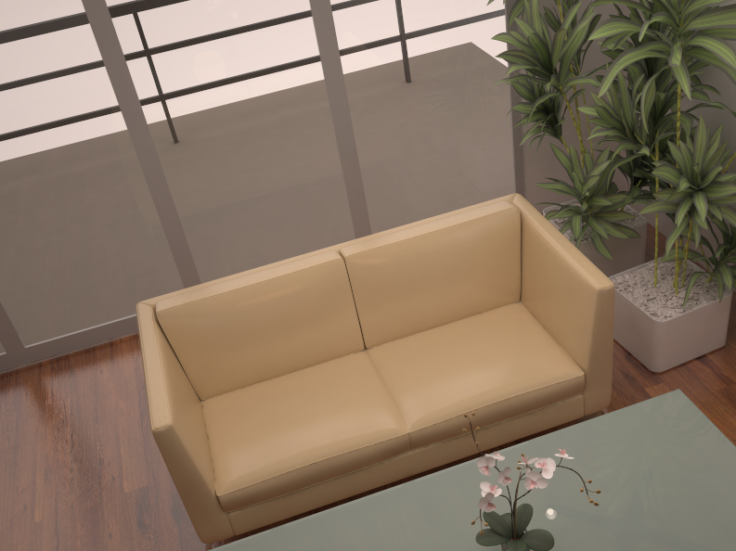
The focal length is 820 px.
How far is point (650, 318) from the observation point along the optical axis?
3.65m

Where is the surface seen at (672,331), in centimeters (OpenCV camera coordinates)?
(137, 25, 365)

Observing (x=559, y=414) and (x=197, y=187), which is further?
(x=197, y=187)

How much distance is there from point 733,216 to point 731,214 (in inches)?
0.4

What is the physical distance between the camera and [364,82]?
4.38 metres

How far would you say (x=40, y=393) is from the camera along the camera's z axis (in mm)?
4391

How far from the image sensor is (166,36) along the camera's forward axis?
399 cm

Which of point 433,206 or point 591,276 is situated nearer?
point 591,276

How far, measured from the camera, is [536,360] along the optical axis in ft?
11.0

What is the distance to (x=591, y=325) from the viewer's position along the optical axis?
3.16 metres

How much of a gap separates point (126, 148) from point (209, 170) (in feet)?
1.39

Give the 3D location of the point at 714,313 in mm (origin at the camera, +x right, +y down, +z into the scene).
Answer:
(1581, 175, 3700)

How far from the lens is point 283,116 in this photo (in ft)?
14.2

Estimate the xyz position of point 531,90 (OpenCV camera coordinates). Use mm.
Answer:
(800, -901, 4067)

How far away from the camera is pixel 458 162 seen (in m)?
4.78

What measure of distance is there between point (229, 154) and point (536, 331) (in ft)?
6.20

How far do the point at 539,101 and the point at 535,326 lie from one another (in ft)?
3.37

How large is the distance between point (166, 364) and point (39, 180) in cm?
154

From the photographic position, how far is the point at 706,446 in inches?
104

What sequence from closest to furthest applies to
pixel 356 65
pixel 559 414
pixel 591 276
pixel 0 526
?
pixel 591 276, pixel 559 414, pixel 0 526, pixel 356 65

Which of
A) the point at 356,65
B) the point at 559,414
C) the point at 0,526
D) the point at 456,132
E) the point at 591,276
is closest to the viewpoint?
the point at 591,276

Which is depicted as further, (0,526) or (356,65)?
(356,65)

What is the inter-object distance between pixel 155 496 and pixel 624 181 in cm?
327
